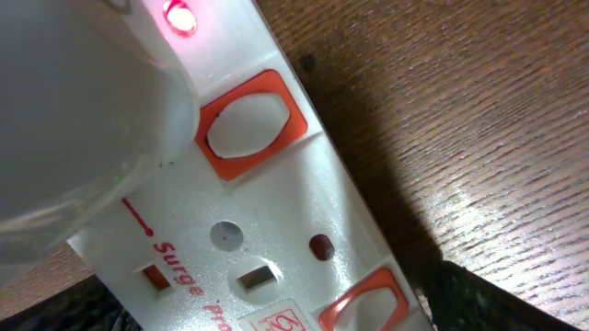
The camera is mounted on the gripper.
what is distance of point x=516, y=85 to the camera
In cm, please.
8.0
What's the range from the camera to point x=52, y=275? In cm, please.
10.4
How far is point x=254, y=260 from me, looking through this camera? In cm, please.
6.8
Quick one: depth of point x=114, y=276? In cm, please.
7.1
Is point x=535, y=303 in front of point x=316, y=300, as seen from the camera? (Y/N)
N
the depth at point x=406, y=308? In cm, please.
7.7
